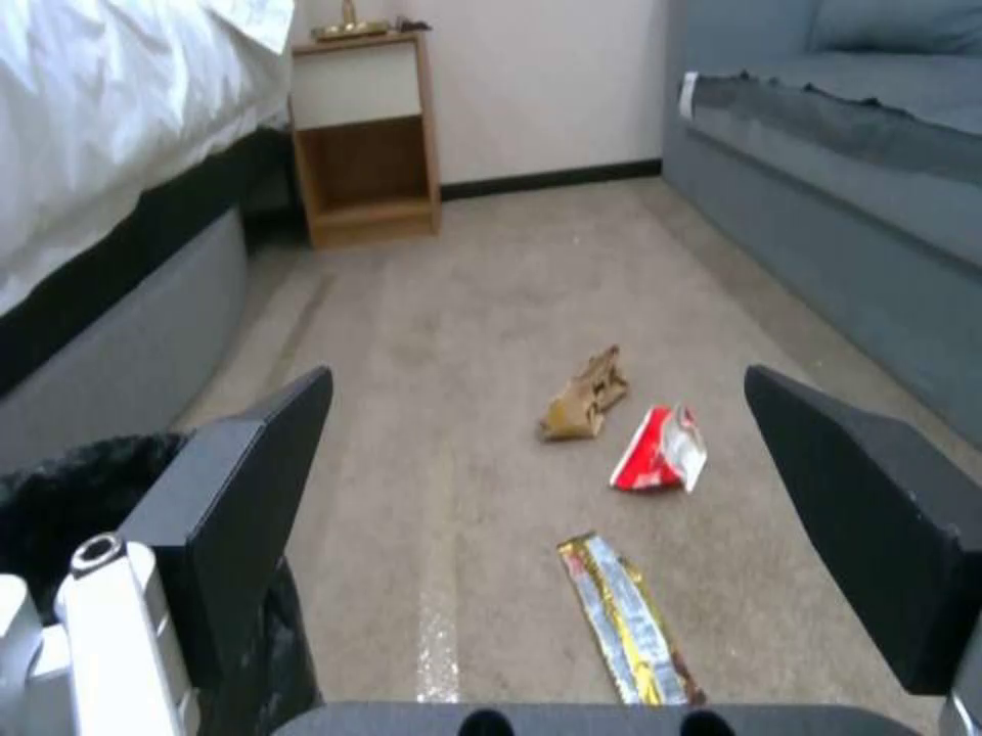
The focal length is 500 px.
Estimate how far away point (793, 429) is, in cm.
11.9
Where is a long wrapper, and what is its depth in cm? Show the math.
Position in the image: (626, 618)
Edge pixels: (594, 635), (654, 609)
Size in the image = √((654 − 594)² + (635 − 609)²) = 65 px
Actual size ≈ 6.7 cm
Depth = focal length × actual size ÷ size in the image = 500 × 6.7 ÷ 65 = 51.5 cm
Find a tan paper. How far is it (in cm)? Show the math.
Position in the image: (585, 396)
Edge pixels: (554, 441), (618, 367)
Size in the image = √((618 − 554)² + (441 − 367)²) = 98 px
Actual size ≈ 16.1 cm
Depth = focal length × actual size ÷ size in the image = 500 × 16.1 ÷ 98 = 82.1 cm
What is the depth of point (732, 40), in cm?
156.2
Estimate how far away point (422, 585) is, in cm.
59.2
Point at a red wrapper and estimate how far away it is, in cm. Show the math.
Position in the image: (662, 451)
Edge pixels: (649, 490), (686, 408)
Size in the image = √((686 − 649)² + (490 − 408)²) = 90 px
Actual size ≈ 12.1 cm
Depth = focal length × actual size ÷ size in the image = 500 × 12.1 ÷ 90 = 67.2 cm
